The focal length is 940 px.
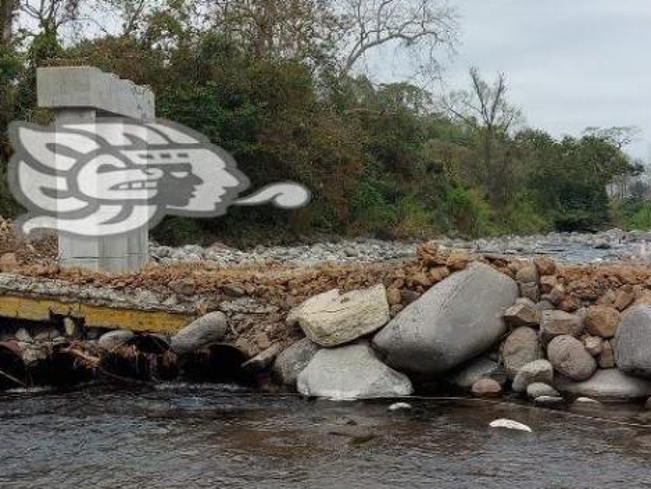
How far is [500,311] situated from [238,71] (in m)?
14.0

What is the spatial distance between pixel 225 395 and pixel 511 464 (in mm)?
3433

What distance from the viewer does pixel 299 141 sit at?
22827mm

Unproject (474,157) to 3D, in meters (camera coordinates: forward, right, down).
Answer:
(38.66, 6.11, -3.57)

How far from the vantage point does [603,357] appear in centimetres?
824

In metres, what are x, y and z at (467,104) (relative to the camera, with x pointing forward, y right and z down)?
(42.50, 6.40, -6.31)

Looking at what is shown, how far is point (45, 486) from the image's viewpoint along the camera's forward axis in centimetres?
589

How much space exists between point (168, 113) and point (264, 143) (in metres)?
2.58

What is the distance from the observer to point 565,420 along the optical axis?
7359mm

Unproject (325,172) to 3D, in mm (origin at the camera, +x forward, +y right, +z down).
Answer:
(23981, -2, -1829)

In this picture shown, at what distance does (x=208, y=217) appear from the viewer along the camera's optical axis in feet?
69.5

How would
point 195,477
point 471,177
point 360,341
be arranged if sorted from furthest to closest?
point 471,177 → point 360,341 → point 195,477

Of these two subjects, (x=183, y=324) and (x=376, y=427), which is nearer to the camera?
(x=376, y=427)

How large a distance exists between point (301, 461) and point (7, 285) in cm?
466

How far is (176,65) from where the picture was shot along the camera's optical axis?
68.7 ft

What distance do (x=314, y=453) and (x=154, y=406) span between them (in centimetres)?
228

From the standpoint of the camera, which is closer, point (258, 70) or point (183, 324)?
point (183, 324)

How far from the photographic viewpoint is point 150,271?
32.9 feet

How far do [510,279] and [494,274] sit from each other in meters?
0.21

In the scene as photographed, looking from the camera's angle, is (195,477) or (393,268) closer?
(195,477)

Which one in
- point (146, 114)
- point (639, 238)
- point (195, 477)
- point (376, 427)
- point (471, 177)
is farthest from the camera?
point (471, 177)

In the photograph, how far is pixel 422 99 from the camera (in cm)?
3483

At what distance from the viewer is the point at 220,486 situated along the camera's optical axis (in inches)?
229
